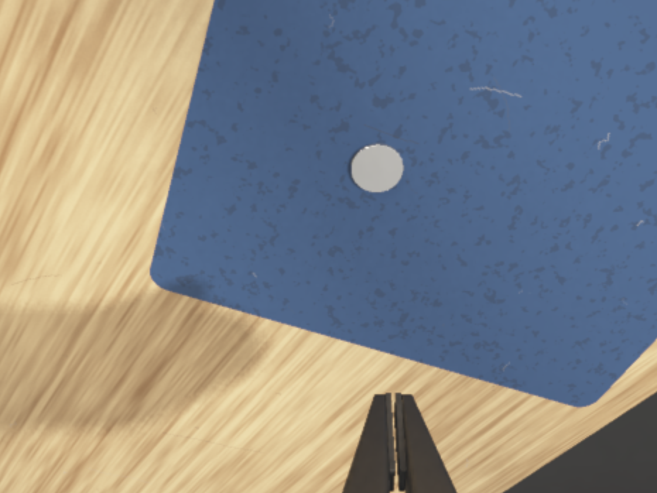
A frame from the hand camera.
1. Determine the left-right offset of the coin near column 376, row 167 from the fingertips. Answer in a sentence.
Centering the tool tip on the coin near column 376, row 167 calls for a sideways translation of 0.002 metres left.
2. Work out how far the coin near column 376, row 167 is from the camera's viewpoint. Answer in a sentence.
Relative to the camera, the coin near column 376, row 167 sits at a depth of 0.225 metres.
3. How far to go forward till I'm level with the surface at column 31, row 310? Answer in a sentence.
The remaining forward travel before the fingers are even with the surface at column 31, row 310 is 0.100 metres.
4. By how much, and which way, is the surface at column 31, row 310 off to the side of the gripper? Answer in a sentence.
To be in line with the surface at column 31, row 310, the fingertips should slide 0.153 metres left.
